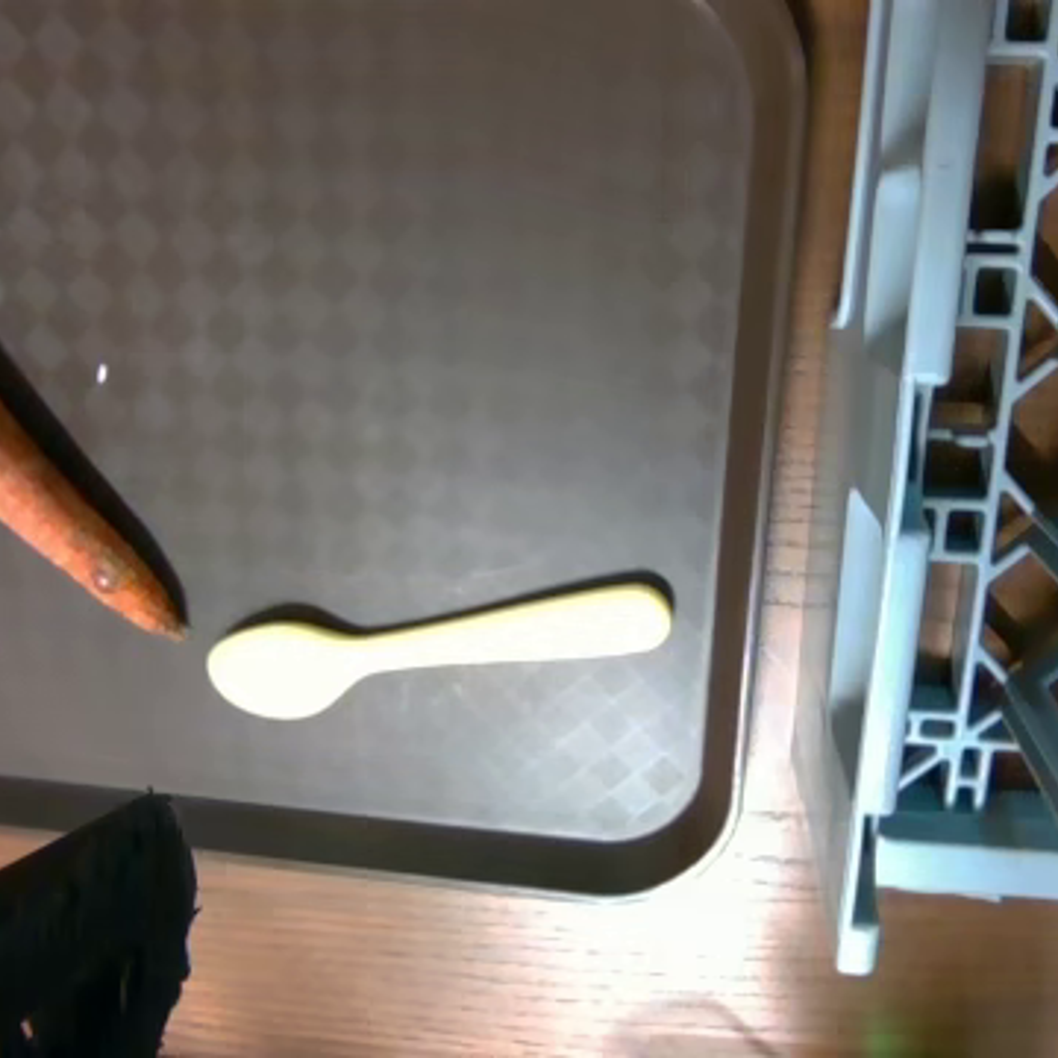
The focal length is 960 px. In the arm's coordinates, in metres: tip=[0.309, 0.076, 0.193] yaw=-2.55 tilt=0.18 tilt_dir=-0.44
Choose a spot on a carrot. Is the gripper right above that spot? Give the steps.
Carrot: at (7, 483)
Going straight down, the gripper lands at: (707, 463)
Gap right in the picture ≈ -0.214 m
Gap up in the picture ≈ -0.008 m
Picture right, in the arm's axes = (cos(yaw), sin(yaw)) = (cos(-2.55), sin(-2.55)) = (-0.830, -0.558)
Picture up, in the arm's axes = (-sin(yaw), cos(yaw)) = (0.558, -0.830)
Move = gap right × picture right + gap up × picture up = -0.214 × (-0.830, -0.558) + (-0.008) × (0.558, -0.830) = (0.173, 0.126) m
Goal = tip + move = (0.309, 0.076) + (0.173, 0.126) = (0.482, 0.202) m
Distance to move = √(0.173² + 0.126²) = 0.214 m
Lined up (within 0.02 m)? 0.214 ≥ 0.02, so no
